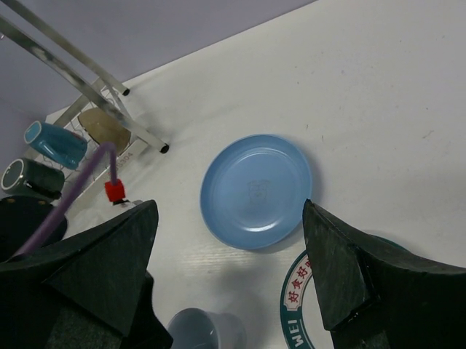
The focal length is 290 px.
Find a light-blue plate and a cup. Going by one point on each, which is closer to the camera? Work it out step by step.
Light-blue plate: at (256, 188), depth: about 49.3 cm
Cup: at (57, 143), depth: about 61.3 cm
Compare the depths: 49.3 < 61.3
Answer: light-blue plate
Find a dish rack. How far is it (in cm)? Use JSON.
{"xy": [100, 97], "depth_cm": 49.7}
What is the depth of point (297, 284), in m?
0.40
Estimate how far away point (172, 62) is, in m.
0.73
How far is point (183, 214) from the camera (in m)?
0.55
